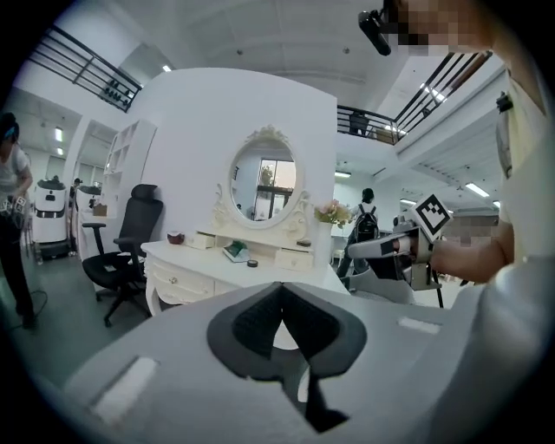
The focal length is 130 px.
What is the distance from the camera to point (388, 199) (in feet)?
10.264

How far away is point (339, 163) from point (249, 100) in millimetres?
2814

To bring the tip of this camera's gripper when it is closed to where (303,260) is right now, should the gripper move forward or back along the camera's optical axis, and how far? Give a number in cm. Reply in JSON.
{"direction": "forward", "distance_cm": 46.2}

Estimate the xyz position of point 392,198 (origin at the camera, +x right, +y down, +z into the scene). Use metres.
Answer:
(3.341, -0.595, 3.110)

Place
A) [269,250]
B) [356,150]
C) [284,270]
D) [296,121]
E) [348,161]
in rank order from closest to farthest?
1. [284,270]
2. [269,250]
3. [296,121]
4. [356,150]
5. [348,161]

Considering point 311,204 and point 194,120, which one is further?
point 194,120

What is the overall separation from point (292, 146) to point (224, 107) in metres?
0.772

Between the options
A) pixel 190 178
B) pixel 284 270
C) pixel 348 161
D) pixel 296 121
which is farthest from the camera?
pixel 348 161

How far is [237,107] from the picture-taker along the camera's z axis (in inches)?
34.33

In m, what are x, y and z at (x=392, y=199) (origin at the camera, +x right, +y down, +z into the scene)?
(3.338, -0.544, 3.111)

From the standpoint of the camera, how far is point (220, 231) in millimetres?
818

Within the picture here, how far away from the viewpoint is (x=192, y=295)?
0.446m

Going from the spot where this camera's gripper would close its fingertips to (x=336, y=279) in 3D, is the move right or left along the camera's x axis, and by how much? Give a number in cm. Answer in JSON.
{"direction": "right", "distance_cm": 24.1}

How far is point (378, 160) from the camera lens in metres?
2.384

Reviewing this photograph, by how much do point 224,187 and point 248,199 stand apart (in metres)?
0.188

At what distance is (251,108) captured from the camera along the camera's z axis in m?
0.854

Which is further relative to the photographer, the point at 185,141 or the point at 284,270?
the point at 185,141

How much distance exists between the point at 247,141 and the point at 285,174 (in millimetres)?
360

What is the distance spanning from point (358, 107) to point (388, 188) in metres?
2.401

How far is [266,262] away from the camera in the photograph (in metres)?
0.632

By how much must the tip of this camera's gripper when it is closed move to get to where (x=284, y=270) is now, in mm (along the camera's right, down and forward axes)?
(16, 180, 444)

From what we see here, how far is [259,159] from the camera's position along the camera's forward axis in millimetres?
876

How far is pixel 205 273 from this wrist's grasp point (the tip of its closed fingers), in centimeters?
45.1

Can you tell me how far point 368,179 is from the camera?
3.188 m

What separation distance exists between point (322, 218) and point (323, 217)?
0.037ft

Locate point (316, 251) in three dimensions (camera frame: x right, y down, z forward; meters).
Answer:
(0.209, 0.179, 0.687)

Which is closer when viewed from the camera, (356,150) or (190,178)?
(190,178)
